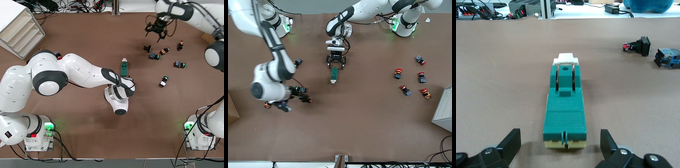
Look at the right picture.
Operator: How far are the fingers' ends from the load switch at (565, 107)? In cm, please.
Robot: 3.9
